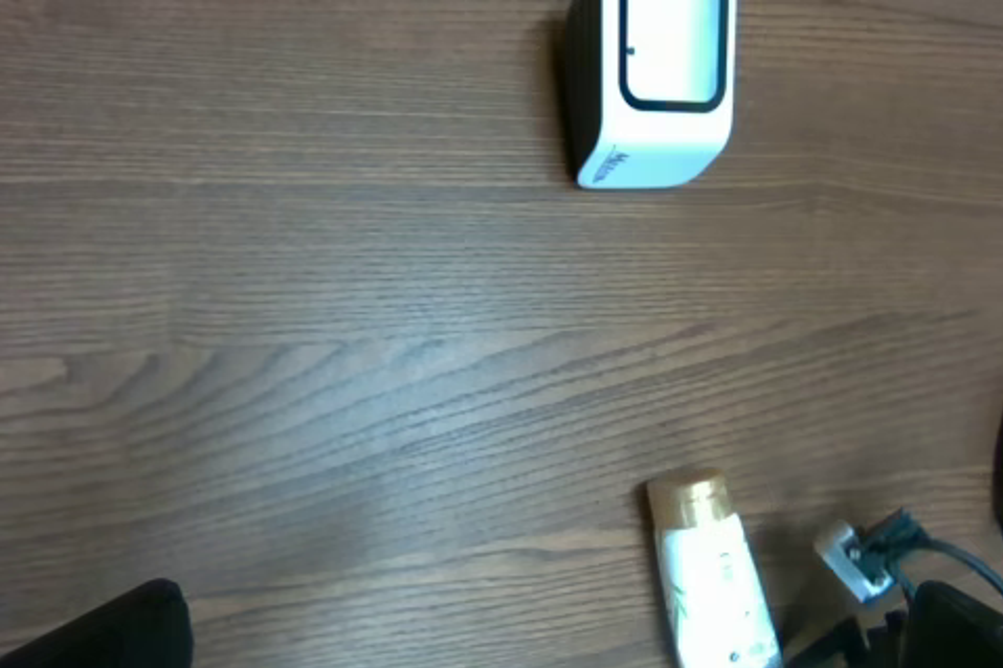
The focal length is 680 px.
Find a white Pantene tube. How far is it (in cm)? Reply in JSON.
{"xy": [725, 637], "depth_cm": 38.3}
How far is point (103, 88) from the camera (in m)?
0.34
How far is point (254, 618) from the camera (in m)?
0.34
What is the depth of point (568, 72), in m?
0.42
